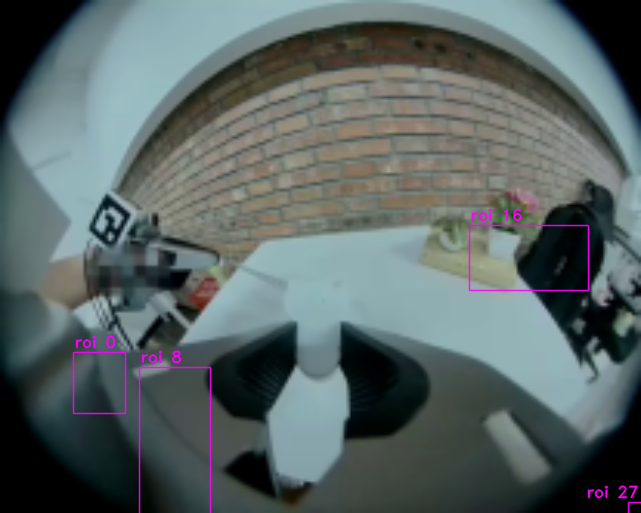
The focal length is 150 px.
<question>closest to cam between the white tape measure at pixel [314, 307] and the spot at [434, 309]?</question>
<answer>The white tape measure at pixel [314, 307]</answer>
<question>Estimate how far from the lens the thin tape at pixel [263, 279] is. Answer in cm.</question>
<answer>About 39.1 cm</answer>
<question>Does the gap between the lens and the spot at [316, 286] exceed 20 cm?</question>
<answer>No</answer>
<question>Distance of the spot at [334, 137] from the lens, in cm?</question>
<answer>About 39.5 cm</answer>
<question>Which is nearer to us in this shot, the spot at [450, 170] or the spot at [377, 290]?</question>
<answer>The spot at [377, 290]</answer>
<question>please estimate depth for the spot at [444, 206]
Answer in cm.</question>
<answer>About 43.5 cm</answer>
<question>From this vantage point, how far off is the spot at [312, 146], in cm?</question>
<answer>About 41.9 cm</answer>
